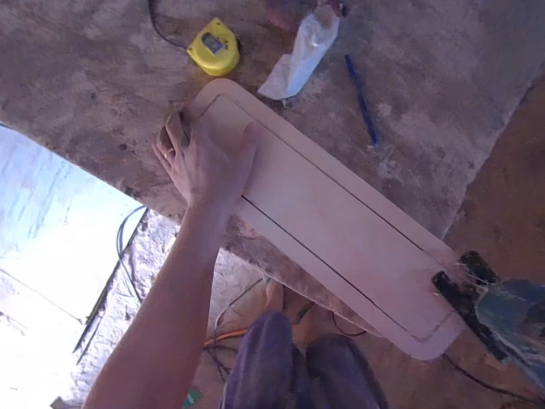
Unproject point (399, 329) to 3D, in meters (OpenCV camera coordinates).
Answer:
(0.174, 0.171, 0.352)

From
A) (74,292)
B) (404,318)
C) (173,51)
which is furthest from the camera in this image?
(74,292)

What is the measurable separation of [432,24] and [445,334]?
17.15 inches

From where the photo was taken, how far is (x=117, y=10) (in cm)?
42.0

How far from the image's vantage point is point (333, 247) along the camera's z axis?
1.209 feet

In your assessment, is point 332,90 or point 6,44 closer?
point 332,90

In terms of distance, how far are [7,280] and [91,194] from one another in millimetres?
580

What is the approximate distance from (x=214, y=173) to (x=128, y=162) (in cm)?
16.6

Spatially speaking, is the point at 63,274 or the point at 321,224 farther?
the point at 63,274

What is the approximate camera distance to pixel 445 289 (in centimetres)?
34.4

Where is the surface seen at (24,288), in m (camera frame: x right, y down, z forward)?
(-1.201, 0.409, 1.250)

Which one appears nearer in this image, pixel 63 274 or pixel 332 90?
pixel 332 90

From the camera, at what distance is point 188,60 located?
15.77 inches

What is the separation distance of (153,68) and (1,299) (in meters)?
1.527

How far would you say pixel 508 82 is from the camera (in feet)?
1.161

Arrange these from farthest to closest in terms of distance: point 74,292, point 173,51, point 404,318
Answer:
point 74,292, point 173,51, point 404,318

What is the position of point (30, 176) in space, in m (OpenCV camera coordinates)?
(-1.139, -0.132, 1.212)

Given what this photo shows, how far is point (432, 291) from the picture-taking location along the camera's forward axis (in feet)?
1.146

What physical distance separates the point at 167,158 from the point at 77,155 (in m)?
0.174

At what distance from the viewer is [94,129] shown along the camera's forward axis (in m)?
0.409

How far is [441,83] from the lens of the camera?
0.371 metres

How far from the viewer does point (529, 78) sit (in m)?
0.349

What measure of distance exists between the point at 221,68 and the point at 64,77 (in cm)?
27.3
